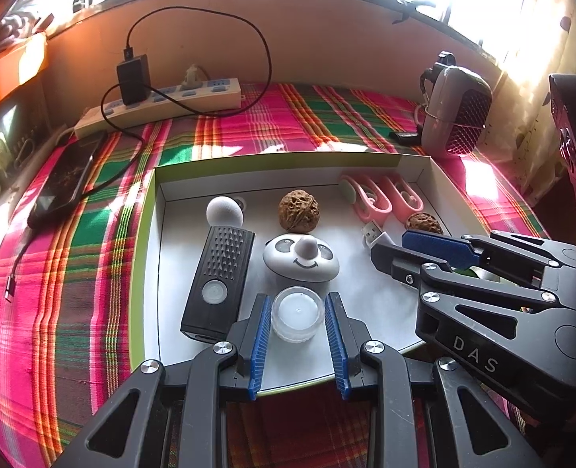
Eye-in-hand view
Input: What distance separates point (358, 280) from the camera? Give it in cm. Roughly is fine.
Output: 15 centimetres
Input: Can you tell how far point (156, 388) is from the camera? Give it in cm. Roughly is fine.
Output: 6 centimetres
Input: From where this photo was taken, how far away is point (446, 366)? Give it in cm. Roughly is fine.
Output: 6 centimetres
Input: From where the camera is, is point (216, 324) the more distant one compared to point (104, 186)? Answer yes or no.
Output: No
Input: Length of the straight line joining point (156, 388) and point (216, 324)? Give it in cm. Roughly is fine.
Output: 5 centimetres
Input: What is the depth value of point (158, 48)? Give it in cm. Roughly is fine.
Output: 28 centimetres
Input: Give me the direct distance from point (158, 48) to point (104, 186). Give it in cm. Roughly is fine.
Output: 28 centimetres
